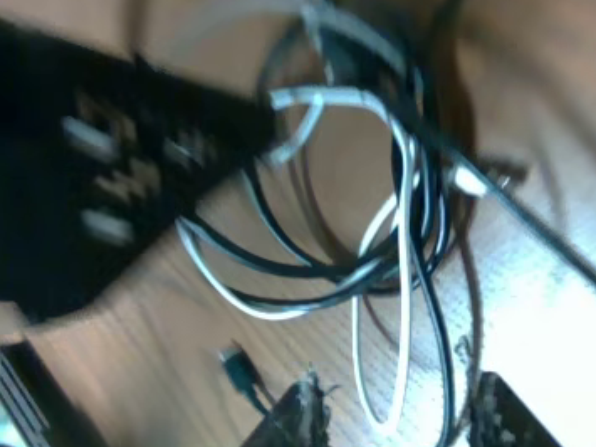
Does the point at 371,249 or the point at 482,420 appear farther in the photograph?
the point at 371,249

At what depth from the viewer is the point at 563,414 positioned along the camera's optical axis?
0.183 meters

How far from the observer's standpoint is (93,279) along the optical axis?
0.138 metres

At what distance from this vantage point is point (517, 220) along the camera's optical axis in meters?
0.187

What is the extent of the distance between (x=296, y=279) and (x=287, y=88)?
0.092 metres

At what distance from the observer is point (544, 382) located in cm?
18.7

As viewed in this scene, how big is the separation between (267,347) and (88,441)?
10.17 inches

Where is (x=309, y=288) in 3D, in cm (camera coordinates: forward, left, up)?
(26.9, -0.7, -3.2)

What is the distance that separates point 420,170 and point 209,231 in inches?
5.89

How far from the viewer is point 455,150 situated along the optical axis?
7.83 inches

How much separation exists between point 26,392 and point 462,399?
425mm

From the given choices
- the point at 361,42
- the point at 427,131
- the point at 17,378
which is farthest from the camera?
the point at 17,378

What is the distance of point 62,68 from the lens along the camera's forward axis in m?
0.122

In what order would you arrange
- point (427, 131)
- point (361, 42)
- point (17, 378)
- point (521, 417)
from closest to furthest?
point (521, 417), point (427, 131), point (361, 42), point (17, 378)

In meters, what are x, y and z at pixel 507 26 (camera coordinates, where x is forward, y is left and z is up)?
(0.182, -0.073, 0.069)

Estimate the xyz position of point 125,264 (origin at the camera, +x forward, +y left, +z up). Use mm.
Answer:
(144, 42, -10)

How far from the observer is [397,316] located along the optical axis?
23.2 centimetres

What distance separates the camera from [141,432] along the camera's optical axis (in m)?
0.409

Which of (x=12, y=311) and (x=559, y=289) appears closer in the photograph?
(x=12, y=311)

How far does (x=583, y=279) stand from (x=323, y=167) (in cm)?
12.4

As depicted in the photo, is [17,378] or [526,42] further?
[17,378]

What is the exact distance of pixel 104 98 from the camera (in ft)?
0.432

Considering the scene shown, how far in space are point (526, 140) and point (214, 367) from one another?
23.1cm
